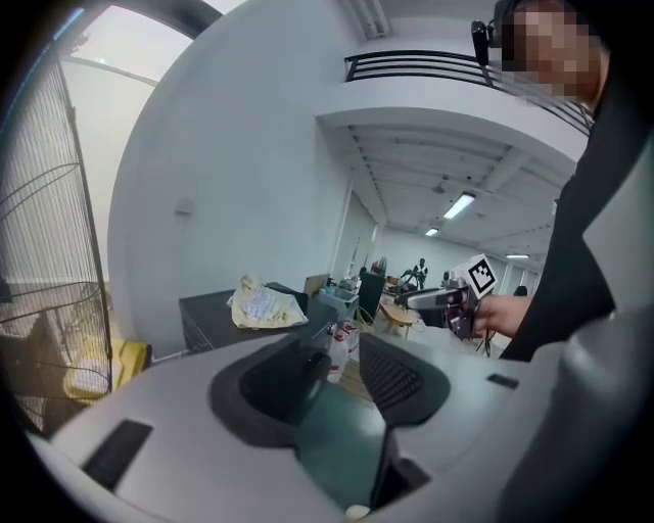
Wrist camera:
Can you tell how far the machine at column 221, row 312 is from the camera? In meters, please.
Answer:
0.53
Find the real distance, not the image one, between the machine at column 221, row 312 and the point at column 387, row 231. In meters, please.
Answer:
5.46
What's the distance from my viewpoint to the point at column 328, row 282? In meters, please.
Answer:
2.24
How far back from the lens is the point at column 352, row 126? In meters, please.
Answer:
1.52
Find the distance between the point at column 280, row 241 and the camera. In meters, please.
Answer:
1.31
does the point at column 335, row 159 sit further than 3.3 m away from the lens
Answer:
No
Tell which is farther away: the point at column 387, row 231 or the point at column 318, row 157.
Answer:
point at column 387, row 231
